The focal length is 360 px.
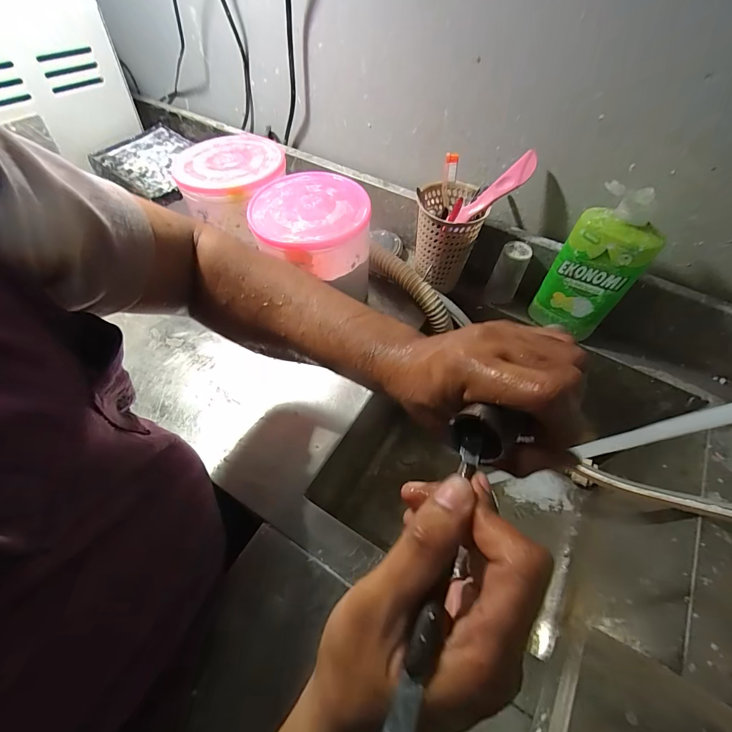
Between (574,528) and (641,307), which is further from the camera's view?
(574,528)

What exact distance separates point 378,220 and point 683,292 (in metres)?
0.46

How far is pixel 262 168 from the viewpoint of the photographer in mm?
512

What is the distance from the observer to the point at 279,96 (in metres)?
0.65

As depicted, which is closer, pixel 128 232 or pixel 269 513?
pixel 128 232

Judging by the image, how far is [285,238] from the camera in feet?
1.46

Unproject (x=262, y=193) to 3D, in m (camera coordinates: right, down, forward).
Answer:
(-0.141, -0.236, 0.498)

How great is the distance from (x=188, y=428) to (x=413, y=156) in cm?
54.2

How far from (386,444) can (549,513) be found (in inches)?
13.44

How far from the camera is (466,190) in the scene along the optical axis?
1.764 ft

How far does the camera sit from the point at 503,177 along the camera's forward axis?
19.26 inches

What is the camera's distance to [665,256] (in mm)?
484

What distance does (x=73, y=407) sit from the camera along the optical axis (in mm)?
202

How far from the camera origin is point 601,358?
55.3 centimetres

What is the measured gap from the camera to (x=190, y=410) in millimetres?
489

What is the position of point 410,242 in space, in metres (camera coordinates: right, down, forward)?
(0.081, -0.223, 0.660)

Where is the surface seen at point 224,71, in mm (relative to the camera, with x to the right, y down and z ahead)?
(-269, -558, 690)

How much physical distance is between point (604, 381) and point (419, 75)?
53.2 centimetres

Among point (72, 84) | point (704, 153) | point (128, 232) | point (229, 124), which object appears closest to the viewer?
point (128, 232)

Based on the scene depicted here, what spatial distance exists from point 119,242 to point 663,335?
0.65 meters

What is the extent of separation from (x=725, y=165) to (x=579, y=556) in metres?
0.61

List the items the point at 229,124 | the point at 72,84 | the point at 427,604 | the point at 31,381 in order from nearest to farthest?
the point at 427,604 < the point at 31,381 < the point at 72,84 < the point at 229,124

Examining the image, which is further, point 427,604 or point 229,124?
point 229,124
